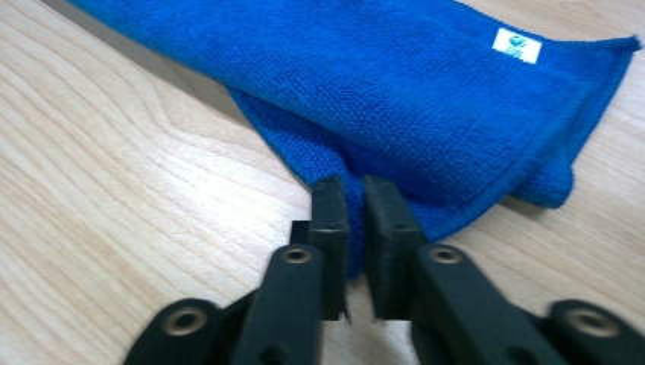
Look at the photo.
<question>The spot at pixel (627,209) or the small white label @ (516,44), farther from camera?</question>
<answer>the small white label @ (516,44)</answer>
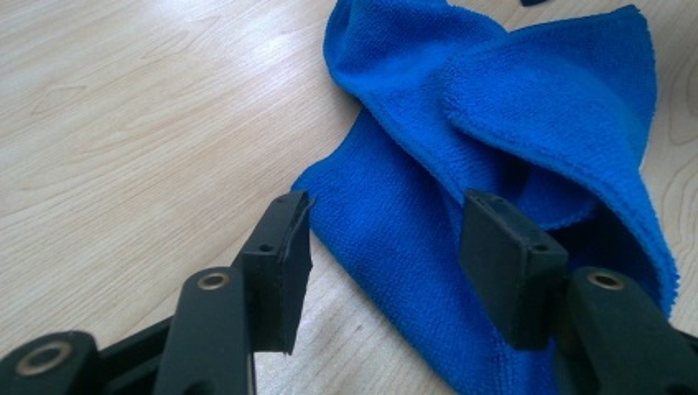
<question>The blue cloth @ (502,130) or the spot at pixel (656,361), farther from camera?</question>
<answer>the blue cloth @ (502,130)</answer>
